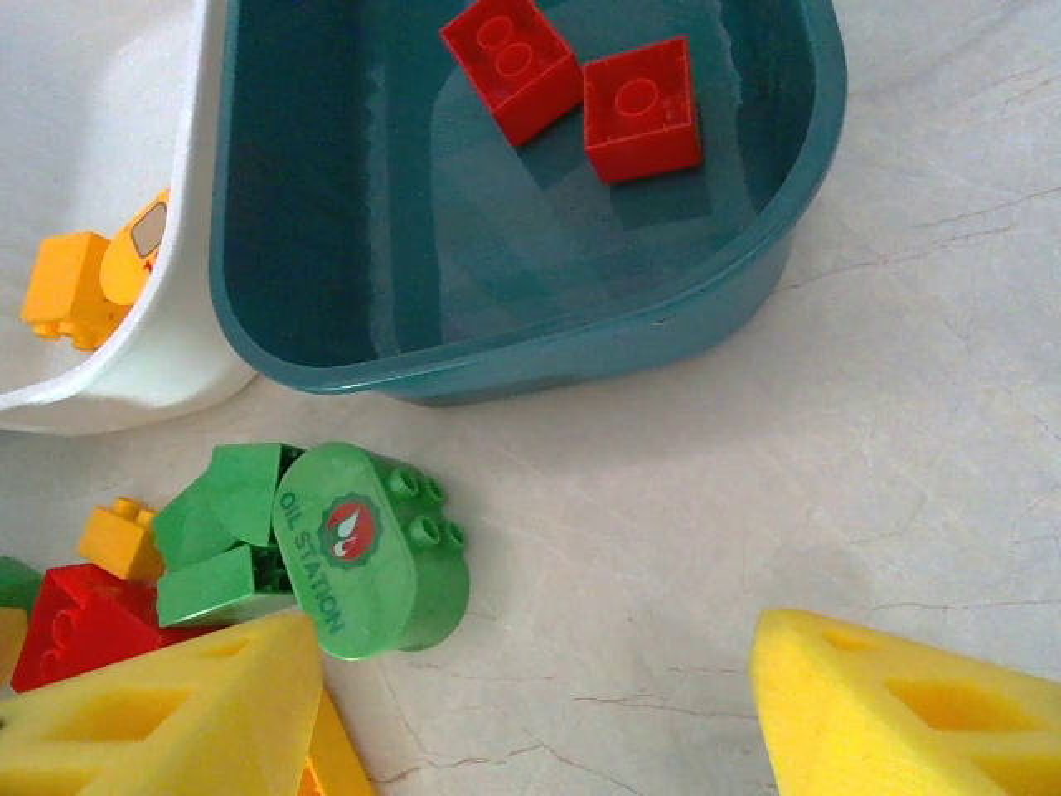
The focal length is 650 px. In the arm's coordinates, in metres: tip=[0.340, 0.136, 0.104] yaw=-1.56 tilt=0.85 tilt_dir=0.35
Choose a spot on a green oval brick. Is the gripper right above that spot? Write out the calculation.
Green oval brick: at (370, 546)
Spot straight below the gripper: (657, 634)
Error right in the image ≈ -0.071 m
Error up in the image ≈ 0.024 m
Image right, in the arm's axes = (cos(yaw), sin(yaw)) = (cos(-1.56), sin(-1.56)) = (0.011, -1.000)
Image up, in the arm's axes = (-sin(yaw), cos(yaw)) = (1.000, 0.011)
Move = error right * image right + error up * image up = -0.071 * (0.011, -1.000) + 0.024 * (1.000, 0.011) = (0.023, 0.071) m
Goal = tip + move = (0.340, 0.136) + (0.023, 0.071) = (0.363, 0.207) m
Distance to move = sqrt(0.023^2 + 0.071^2) = 0.075 m
Lined up (within 0.02 m)? 0.075 >= 0.02, so no
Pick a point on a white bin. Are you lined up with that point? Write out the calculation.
White bin: at (108, 83)
Spot straight below the gripper: (657, 634)
Error right in the image ≈ -0.264 m
Error up in the image ≈ 0.275 m
Image right, in the arm's axes = (cos(yaw), sin(yaw)) = (cos(-1.56), sin(-1.56)) = (0.011, -1.000)
Image up, in the arm's axes = (-sin(yaw), cos(yaw)) = (1.000, 0.011)
Move = error right * image right + error up * image up = -0.264 * (0.011, -1.000) + 0.275 * (1.000, 0.011) = (0.272, 0.267) m
Goal = tip + move = (0.340, 0.136) + (0.272, 0.267) = (0.612, 0.403) m
Distance to move = sqrt(0.272^2 + 0.267^2) = 0.381 m
Lined up (within 0.02 m)? 0.381 >= 0.02, so no
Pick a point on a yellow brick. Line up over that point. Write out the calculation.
Yellow brick: at (116, 543)
Spot straight below the gripper: (657, 634)
Error right in the image ≈ -0.195 m
Error up in the image ≈ 0.032 m
Image right, in the arm's axes = (cos(yaw), sin(yaw)) = (cos(-1.56), sin(-1.56)) = (0.011, -1.000)
Image up, in the arm's axes = (-sin(yaw), cos(yaw)) = (1.000, 0.011)
Move = error right * image right + error up * image up = -0.195 * (0.011, -1.000) + 0.032 * (1.000, 0.011) = (0.030, 0.195) m
Goal = tip + move = (0.340, 0.136) + (0.030, 0.195) = (0.370, 0.331) m
Distance to move = sqrt(0.030^2 + 0.195^2) = 0.197 m
Lined up already (within 0.02 m)? 0.197 >= 0.02, so no
